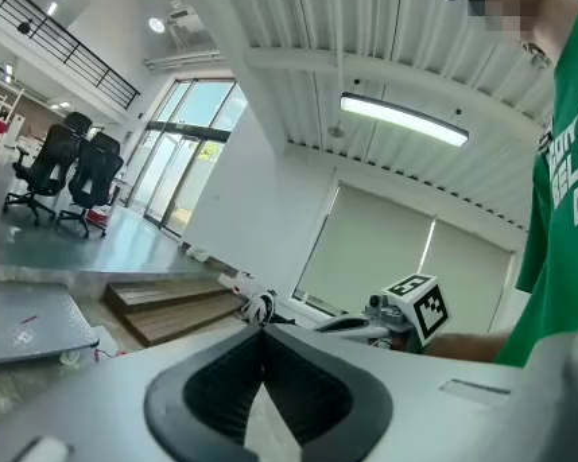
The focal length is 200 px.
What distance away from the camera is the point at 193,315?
1828 millimetres

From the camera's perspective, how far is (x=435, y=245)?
120.31 inches

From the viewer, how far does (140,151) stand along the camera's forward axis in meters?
4.739

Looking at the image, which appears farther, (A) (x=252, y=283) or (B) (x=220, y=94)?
(B) (x=220, y=94)

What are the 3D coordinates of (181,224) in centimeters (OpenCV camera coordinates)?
(-239.8, -14.9, 414.1)

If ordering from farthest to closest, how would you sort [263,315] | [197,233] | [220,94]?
[220,94] → [197,233] → [263,315]

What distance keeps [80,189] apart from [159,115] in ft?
16.443

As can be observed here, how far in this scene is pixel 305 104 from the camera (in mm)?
2362

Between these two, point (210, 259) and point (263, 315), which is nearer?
point (263, 315)

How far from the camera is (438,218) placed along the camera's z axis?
3.065 meters

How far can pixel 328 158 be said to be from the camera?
3375 millimetres

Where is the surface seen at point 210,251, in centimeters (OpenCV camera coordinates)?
(-143.3, 37.9, 355.1)

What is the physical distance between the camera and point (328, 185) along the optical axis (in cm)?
336.9

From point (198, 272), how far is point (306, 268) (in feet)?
5.601

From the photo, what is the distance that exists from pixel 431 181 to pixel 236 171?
11.051 feet

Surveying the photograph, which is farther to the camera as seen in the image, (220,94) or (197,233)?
(220,94)

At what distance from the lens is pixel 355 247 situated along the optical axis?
3.281 m

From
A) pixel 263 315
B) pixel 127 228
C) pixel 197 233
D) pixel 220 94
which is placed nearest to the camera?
pixel 263 315

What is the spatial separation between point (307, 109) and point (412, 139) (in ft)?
4.475

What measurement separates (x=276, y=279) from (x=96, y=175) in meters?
2.863

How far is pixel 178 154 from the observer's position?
4538mm

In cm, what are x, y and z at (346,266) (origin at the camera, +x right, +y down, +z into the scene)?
(94.0, 56.4, 325.7)

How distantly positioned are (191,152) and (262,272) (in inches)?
135.12
